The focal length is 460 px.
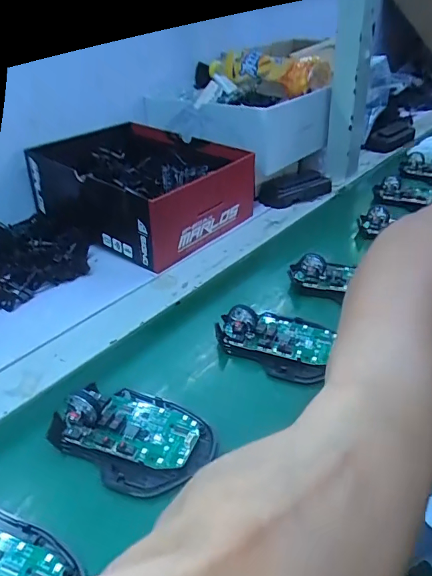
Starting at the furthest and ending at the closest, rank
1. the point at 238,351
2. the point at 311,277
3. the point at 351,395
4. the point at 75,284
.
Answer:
the point at 75,284, the point at 311,277, the point at 238,351, the point at 351,395

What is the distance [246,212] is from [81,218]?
213mm

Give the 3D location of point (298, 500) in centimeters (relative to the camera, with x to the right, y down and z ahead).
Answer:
(2.6, 6.6, 14.1)

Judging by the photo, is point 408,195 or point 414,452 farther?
point 408,195

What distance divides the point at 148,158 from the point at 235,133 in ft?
0.428

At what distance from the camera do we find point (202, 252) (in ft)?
1.785

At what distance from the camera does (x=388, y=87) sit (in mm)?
1067

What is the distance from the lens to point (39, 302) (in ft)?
1.596

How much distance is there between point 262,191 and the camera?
65.8cm

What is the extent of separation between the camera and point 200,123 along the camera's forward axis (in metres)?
0.682

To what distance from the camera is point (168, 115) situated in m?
0.717

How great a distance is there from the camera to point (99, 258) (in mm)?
554

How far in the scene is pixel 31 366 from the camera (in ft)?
1.295

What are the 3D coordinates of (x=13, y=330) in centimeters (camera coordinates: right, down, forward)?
(-20.0, 4.2, 45.0)

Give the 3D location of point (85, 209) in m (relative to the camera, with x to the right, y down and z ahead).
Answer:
(-0.157, -0.094, 0.546)

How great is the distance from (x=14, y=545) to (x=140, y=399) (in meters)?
0.122

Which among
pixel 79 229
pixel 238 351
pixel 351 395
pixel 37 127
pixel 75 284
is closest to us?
pixel 351 395

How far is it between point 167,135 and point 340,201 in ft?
0.887

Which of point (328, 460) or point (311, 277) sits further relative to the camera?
point (311, 277)

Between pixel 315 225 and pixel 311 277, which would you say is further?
pixel 315 225

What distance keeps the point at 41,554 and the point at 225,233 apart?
40.6 centimetres

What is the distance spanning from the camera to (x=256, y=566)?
0.124 m

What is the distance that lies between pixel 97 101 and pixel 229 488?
0.773m
